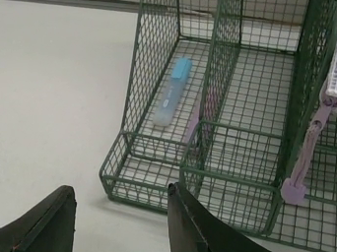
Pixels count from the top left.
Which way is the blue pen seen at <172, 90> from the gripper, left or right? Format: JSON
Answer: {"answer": "right"}
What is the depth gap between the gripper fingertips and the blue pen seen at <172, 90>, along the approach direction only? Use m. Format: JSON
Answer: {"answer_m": 0.296}
